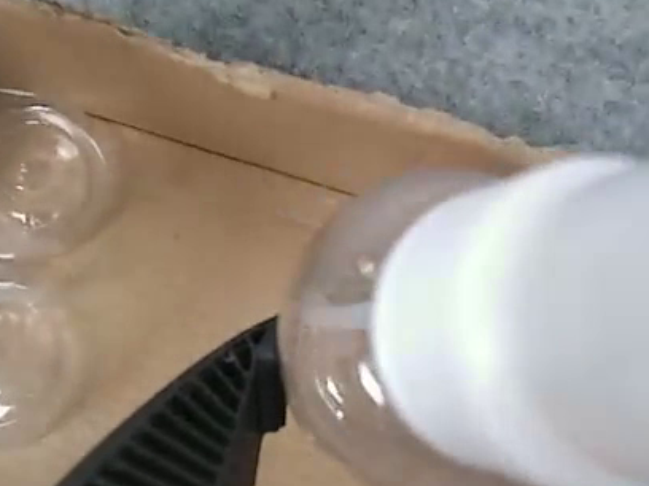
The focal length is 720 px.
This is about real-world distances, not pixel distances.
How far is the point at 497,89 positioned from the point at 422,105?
0.066 ft

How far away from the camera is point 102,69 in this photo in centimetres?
14.8

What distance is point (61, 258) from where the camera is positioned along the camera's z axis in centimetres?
17.4

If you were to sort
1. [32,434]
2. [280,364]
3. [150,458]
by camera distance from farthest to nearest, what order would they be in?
[32,434] → [280,364] → [150,458]

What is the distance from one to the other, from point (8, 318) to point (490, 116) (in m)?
0.125

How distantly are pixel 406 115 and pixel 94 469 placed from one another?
76 mm

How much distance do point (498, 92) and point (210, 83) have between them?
0.082 meters

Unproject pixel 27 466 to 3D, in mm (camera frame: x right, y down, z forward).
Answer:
(-65, 49, 165)

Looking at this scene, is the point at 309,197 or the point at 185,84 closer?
the point at 185,84

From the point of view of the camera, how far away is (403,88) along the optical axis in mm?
184

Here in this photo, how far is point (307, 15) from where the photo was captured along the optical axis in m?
0.190

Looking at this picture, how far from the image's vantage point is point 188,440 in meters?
0.100

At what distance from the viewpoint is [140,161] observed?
18.0 cm

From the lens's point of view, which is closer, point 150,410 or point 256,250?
point 150,410

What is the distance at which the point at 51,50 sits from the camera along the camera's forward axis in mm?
147

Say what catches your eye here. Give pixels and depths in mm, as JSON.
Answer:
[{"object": "box floor", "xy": [194, 245], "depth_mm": 175}]

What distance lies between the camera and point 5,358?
168 mm

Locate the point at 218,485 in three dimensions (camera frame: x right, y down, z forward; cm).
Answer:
(-1.4, 3.1, 9.5)
